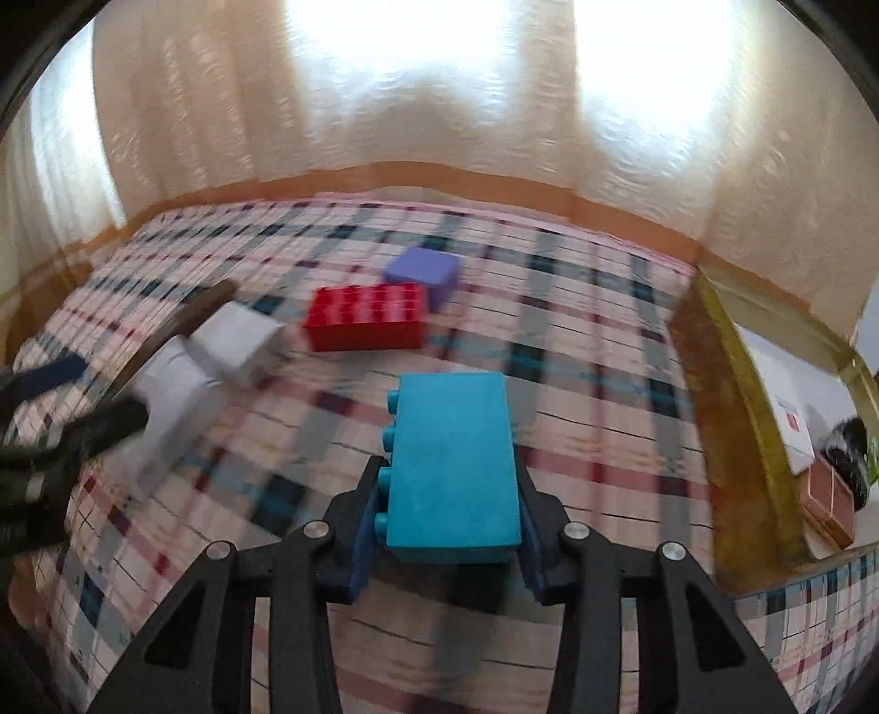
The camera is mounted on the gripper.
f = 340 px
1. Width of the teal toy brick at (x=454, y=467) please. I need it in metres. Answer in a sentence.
The real-world width of the teal toy brick at (x=454, y=467) is close to 0.04 m.
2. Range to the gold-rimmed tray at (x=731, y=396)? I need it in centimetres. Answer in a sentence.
From the viewpoint of this photo, the gold-rimmed tray at (x=731, y=396) is 12 cm away.
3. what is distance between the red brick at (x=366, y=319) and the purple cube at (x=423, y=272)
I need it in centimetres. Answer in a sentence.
As the crow flies, the red brick at (x=366, y=319) to the purple cube at (x=423, y=272) is 5 cm.
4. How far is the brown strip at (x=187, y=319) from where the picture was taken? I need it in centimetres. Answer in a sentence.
Along the camera's viewing axis, the brown strip at (x=187, y=319) is 15 cm out.
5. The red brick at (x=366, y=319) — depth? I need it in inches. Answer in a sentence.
In this image, the depth of the red brick at (x=366, y=319) is roughly 6 in.
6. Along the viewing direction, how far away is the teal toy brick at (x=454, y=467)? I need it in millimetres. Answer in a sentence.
Relative to the camera, the teal toy brick at (x=454, y=467) sits at a depth of 98 mm.
